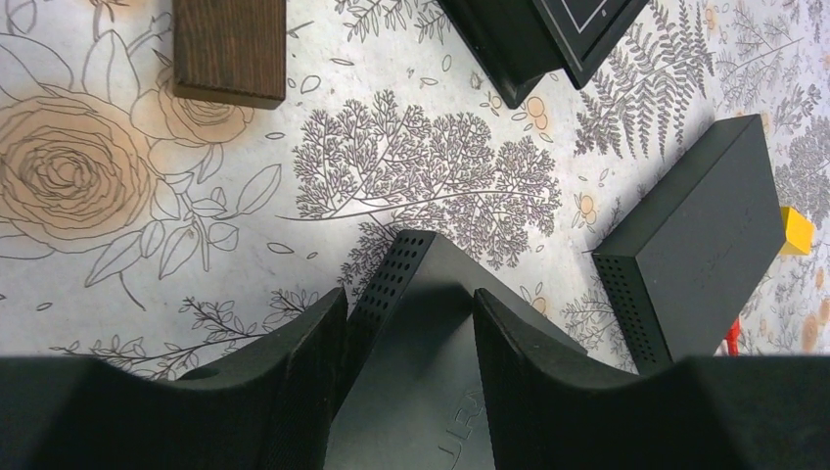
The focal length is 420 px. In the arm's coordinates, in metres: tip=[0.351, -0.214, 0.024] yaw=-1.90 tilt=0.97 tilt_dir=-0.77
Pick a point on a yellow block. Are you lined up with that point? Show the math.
Yellow block: pixel (800, 229)
Where the gripper would land if lowered straight down: (410, 292)
Gap right in the picture ≈ 0.332 m
Gap up in the picture ≈ 0.022 m
Picture right, in the arm's axes = (cos(yaw), sin(yaw)) = (cos(-1.90), sin(-1.90)) = (-0.323, -0.946)
Picture up, in the arm's axes = (-sin(yaw), cos(yaw)) = (0.946, -0.323)
Move = gap right × picture right + gap up × picture up = 0.332 × (-0.323, -0.946) + 0.022 × (0.946, -0.323) = (-0.086, -0.321) m
New position = tip + move = (0.351, -0.214) + (-0.086, -0.321) = (0.265, -0.535) m
Distance to move = √((-0.086)² + (-0.321)²) = 0.332 m
Lined up (within 0.02 m)? 0.332 ≥ 0.02, so no
